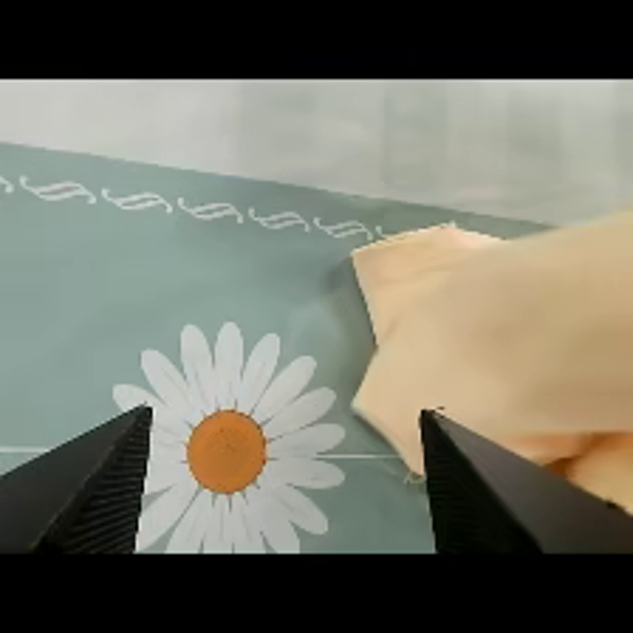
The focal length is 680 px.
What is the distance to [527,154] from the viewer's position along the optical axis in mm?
388

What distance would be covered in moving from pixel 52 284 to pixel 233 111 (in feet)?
0.392

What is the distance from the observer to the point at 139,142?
0.312 m

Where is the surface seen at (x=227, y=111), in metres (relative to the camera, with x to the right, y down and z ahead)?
(-0.033, -0.105, 0.328)

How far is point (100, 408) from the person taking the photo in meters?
0.296

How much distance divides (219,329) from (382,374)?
8.6 centimetres

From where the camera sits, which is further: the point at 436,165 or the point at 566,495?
the point at 436,165

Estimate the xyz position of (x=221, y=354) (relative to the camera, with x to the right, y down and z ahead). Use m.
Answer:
(-0.034, 0.013, 0.316)

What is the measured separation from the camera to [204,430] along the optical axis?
1.018 feet

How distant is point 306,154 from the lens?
34.1 centimetres

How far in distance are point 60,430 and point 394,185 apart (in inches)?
8.05

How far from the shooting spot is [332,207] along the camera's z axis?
343 millimetres

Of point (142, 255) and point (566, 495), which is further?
point (142, 255)

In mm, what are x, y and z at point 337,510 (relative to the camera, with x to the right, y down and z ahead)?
(21, 88, 329)

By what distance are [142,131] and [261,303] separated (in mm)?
97

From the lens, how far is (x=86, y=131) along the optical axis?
305 millimetres

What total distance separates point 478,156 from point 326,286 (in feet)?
0.395

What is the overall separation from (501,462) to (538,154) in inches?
13.24

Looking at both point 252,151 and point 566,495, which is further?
point 252,151

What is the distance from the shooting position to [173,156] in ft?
1.041

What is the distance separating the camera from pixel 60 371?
0.291m
